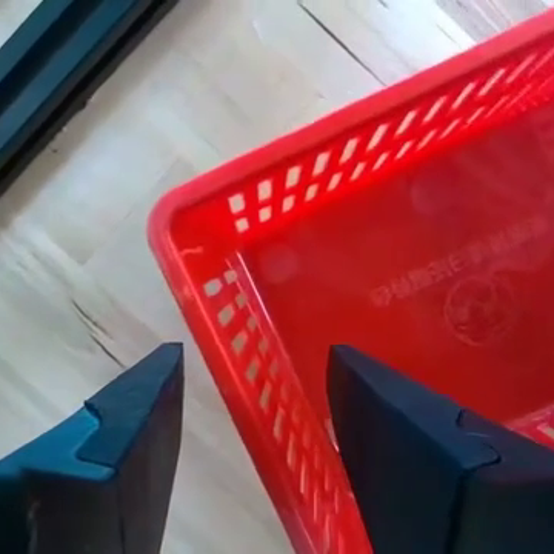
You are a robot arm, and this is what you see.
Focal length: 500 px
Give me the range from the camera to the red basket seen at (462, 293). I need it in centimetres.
14.9
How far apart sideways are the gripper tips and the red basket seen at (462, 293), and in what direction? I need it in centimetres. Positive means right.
6.3
